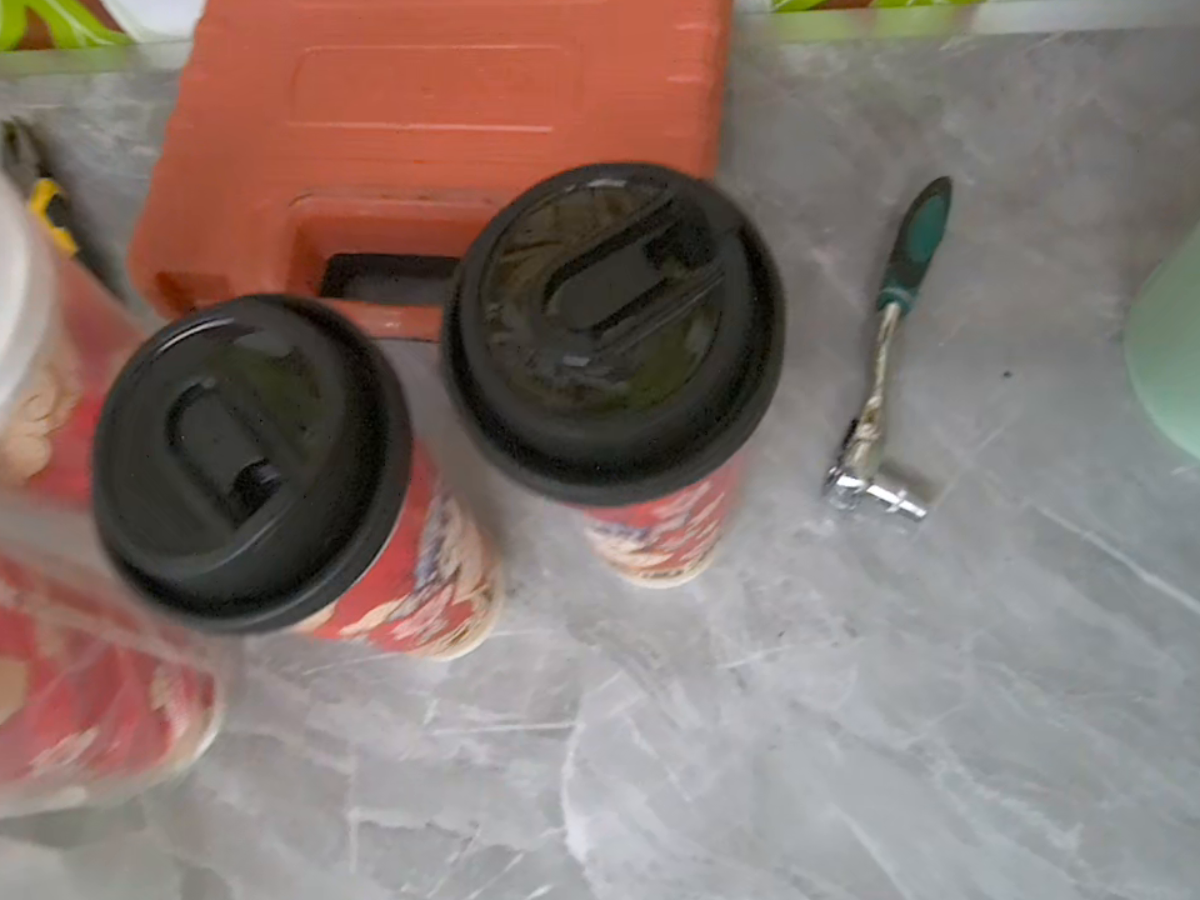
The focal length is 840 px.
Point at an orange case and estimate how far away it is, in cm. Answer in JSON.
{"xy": [404, 75], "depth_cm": 39.3}
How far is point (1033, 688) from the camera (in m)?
0.336
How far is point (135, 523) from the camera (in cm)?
21.2
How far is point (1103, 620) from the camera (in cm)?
33.8
